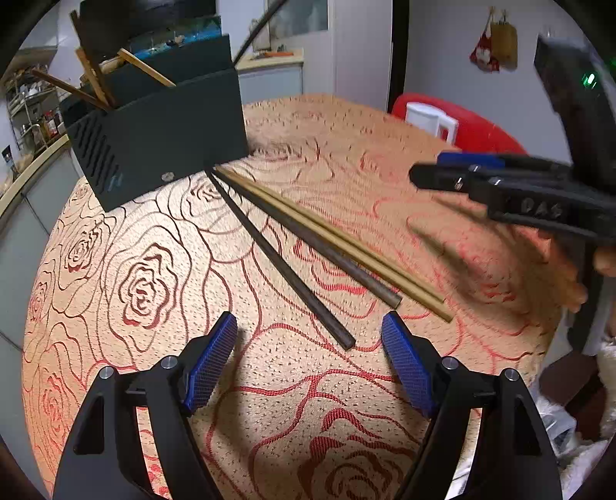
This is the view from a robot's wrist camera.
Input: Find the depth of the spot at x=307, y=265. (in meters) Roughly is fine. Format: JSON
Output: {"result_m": 0.16}
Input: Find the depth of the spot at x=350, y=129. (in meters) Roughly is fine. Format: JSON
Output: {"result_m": 0.33}
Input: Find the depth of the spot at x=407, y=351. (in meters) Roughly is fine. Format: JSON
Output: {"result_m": 0.08}
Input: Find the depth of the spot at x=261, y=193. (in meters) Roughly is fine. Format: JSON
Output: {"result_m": 0.21}
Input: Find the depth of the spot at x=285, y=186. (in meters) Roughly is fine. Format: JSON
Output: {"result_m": 0.22}
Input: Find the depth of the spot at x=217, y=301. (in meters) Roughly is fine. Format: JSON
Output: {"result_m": 0.14}
